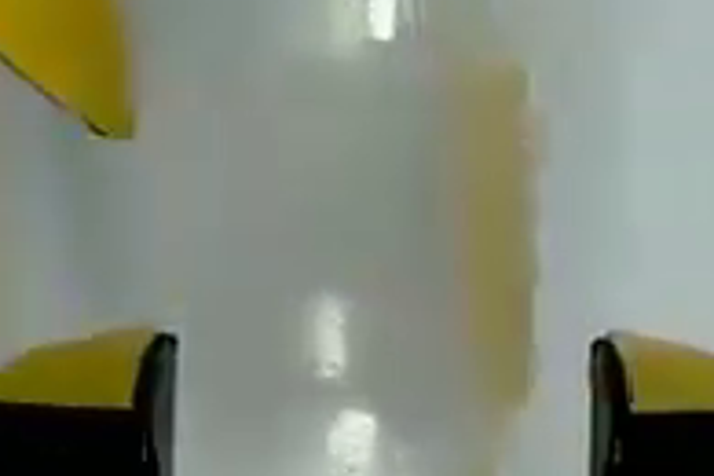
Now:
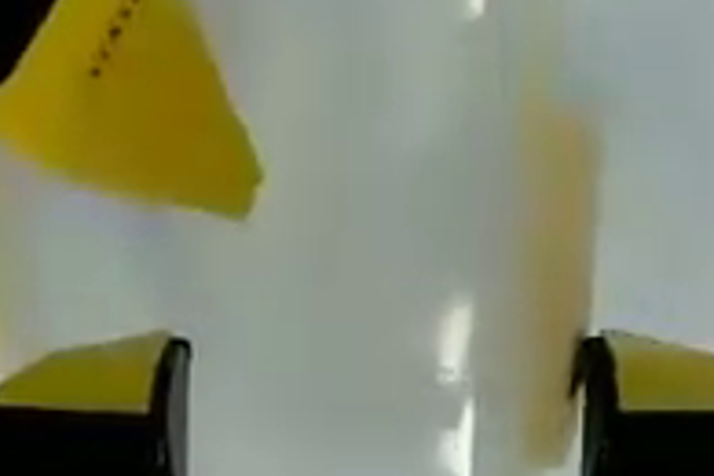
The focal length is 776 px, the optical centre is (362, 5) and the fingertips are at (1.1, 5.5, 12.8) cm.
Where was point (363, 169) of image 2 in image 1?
[296, 167]
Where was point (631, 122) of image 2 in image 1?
[559, 116]
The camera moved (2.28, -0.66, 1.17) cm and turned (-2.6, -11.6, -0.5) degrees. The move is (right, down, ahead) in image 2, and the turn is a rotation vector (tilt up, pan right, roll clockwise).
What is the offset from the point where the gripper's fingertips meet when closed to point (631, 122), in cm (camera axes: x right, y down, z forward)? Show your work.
Same point in image 1: (559, 116)
Lens distortion: too large to triangulate
Estimated depth ≈ 18.2 cm
Right of the camera ≈ 6.6 cm
Down from the camera ≈ 2.9 cm
From the fingertips = (right, down, depth) - fingertips = (6.6, 2.9, 18.2) - (1.1, 5.5, 12.8) = (5.5, -2.6, 5.4) cm
If I closed now, would that point be between the fingertips? no
